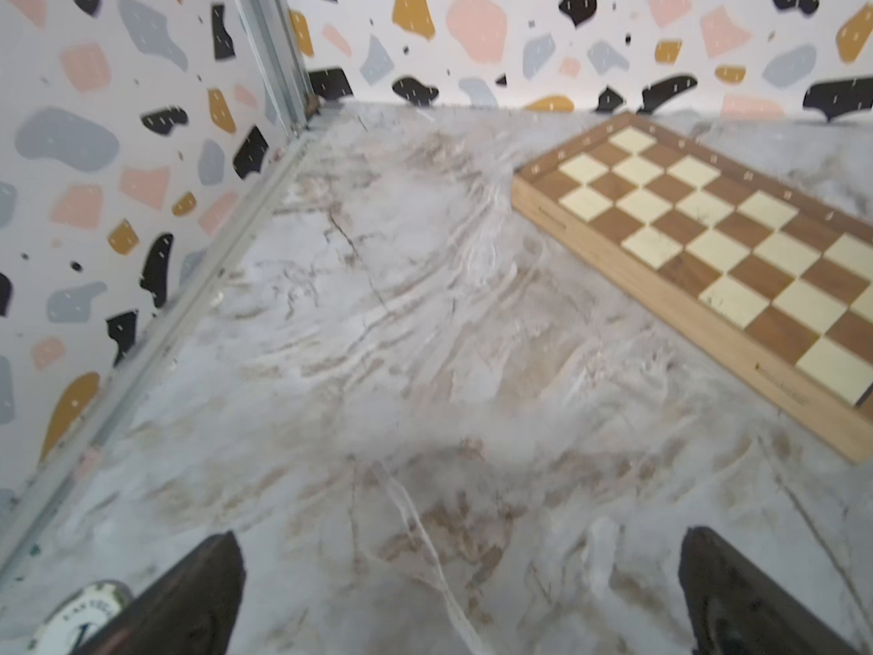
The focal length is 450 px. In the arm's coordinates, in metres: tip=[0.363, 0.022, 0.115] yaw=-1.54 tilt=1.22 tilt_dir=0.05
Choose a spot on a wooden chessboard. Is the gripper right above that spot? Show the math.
Wooden chessboard: at (838, 316)
Where the gripper would land: (477, 643)
Gap right in the image ≈ 0.179 m
Gap up in the image ≈ 0.114 m
Image right, in the arm's axes = (cos(yaw), sin(yaw)) = (cos(-1.54), sin(-1.54)) = (0.031, -1.000)
Image up, in the arm's axes = (-sin(yaw), cos(yaw)) = (1.000, 0.031)
Move = gap right × image right + gap up × image up = 0.179 × (0.031, -1.000) + 0.114 × (1.000, 0.031) = (0.120, -0.175) m
Goal = tip + move = (0.363, 0.022) + (0.120, -0.175) = (0.483, -0.153) m
Length of the move = √(0.120² + (-0.175)²) = 0.212 m
Lined up (within 0.02 m)? 0.212 ≥ 0.02, so no
